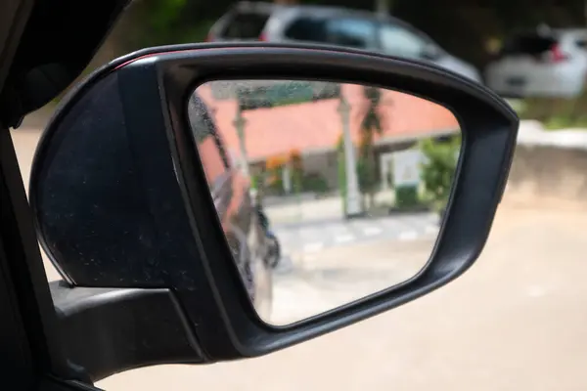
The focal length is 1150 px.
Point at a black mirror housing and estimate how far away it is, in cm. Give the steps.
Position in the image: (186, 211)
Endpoints: (41, 235), (515, 141)
Span in the image = sqrt((515 - 41)^2 + (235 - 141)^2) = 483 px
Real span ≈ 20.9 cm
Depth = focal length * real span / span in the image = 1150 * 20.9 / 483 = 49.8 cm
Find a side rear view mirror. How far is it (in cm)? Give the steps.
Position in the image: (202, 215)
Endpoints: (41, 242), (515, 137)
Span in the image = sqrt((515 - 41)^2 + (242 - 137)^2) = 485 px
Real span ≈ 22.0 cm
Depth = focal length * real span / span in the image = 1150 * 22.0 / 485 = 52.2 cm
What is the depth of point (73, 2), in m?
0.45
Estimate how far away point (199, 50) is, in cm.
48.3
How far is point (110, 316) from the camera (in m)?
0.50
